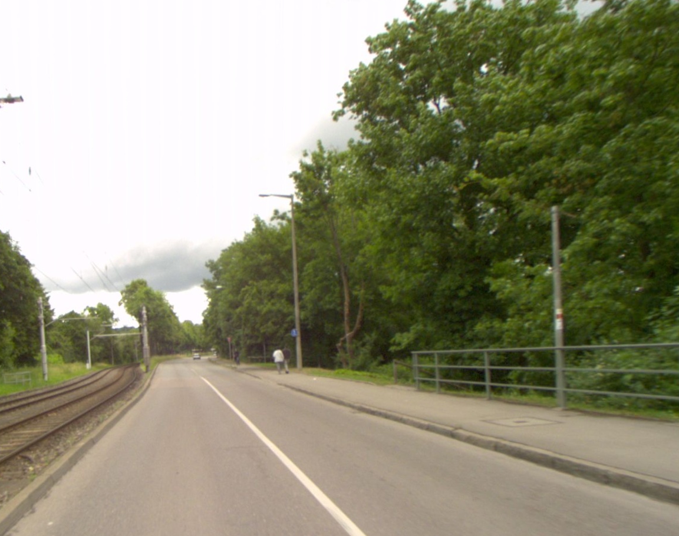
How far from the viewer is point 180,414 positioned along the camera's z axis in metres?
13.3

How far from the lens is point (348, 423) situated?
448 inches

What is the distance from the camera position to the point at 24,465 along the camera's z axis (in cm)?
722

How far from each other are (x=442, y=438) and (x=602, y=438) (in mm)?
2203

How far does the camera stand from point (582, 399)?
528 inches

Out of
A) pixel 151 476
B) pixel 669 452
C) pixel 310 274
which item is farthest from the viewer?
pixel 310 274

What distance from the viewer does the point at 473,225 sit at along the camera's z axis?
25355 millimetres

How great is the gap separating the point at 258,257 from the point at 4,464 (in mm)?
35864

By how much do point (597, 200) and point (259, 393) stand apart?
11.3 metres

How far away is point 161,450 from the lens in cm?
859

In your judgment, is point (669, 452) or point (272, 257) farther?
point (272, 257)

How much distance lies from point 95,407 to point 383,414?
1113 cm

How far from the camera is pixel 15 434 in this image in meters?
11.1

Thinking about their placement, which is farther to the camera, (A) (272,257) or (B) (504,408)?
(A) (272,257)

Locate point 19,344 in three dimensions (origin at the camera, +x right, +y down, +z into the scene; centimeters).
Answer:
(-3420, 751, 5096)

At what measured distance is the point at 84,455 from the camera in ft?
25.3

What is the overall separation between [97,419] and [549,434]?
1054 centimetres

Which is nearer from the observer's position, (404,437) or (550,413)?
(404,437)

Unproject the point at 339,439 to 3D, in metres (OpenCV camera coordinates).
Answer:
(-0.02, 2.95, 9.31)

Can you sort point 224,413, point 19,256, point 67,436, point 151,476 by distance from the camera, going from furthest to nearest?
point 19,256
point 224,413
point 67,436
point 151,476

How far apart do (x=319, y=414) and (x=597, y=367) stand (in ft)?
19.0

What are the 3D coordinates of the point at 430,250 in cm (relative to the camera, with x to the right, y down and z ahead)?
(312, -55, 2282)

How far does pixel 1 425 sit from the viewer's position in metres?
12.5
